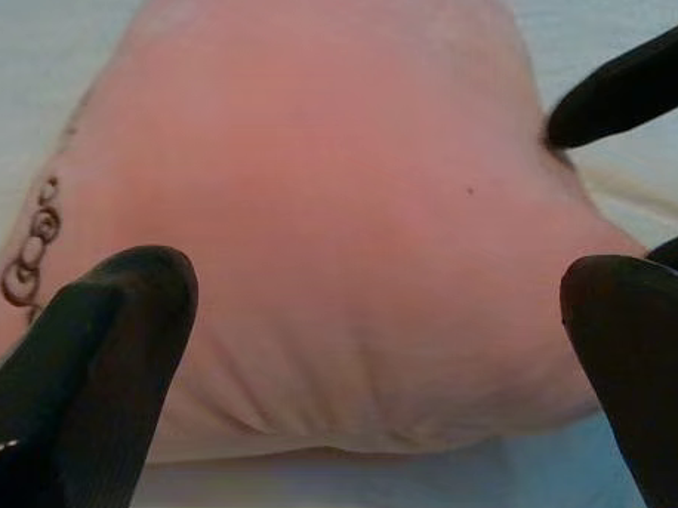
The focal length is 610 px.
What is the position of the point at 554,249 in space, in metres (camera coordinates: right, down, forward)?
(0.058, -0.001, 0.161)

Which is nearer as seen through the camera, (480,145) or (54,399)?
(54,399)

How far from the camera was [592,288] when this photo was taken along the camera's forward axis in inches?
3.81

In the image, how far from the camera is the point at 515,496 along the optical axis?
24.6 cm

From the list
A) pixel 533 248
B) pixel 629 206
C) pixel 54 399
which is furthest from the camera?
pixel 629 206

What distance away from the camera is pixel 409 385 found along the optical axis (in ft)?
0.528

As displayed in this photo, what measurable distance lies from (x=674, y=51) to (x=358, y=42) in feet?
0.346

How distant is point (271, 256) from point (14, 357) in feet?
0.333

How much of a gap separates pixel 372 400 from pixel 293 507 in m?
0.084

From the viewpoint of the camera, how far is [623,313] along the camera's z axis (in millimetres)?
88

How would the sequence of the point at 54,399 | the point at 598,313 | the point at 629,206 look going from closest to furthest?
the point at 54,399 < the point at 598,313 < the point at 629,206

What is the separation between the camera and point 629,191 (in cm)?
38.6

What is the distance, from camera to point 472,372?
157 mm

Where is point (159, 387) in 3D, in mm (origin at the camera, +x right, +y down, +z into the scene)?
(-26, 19, 88)

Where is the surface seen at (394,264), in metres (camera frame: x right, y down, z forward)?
(0.015, 0.003, 0.160)

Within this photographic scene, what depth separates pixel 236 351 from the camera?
164 millimetres

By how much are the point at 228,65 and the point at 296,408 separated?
11.6 cm

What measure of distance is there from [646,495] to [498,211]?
95 mm

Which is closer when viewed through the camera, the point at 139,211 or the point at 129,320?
the point at 129,320

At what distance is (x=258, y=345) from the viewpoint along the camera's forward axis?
6.44 inches

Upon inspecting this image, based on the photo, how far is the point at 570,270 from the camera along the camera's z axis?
0.351 feet

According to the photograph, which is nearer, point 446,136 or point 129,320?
point 129,320

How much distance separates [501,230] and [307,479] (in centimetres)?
12.9
